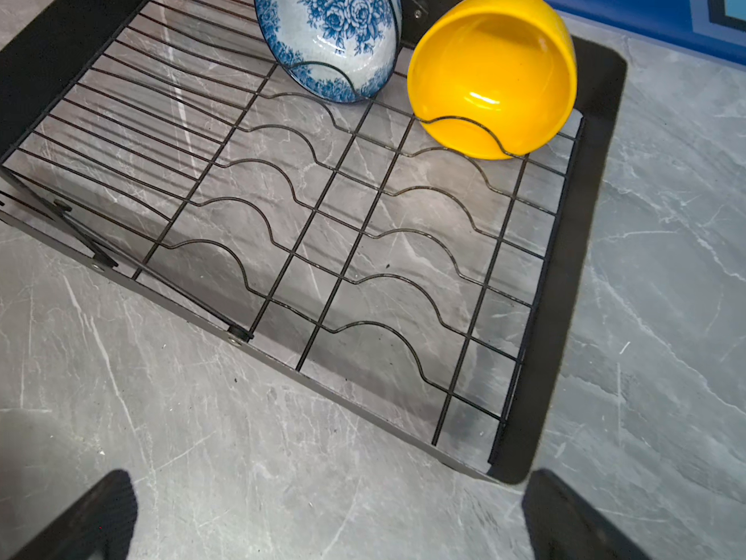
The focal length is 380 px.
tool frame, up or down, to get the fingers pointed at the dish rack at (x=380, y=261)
down
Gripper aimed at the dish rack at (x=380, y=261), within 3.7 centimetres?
No.
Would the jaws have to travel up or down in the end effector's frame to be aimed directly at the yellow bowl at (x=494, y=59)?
up
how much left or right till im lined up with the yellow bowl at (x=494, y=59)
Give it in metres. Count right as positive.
+0.120
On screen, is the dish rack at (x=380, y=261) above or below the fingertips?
Above.
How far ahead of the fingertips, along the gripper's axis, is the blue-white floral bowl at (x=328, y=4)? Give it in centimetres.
31.3
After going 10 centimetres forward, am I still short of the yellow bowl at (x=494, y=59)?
Yes.
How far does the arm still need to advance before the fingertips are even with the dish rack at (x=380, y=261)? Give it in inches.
7.7
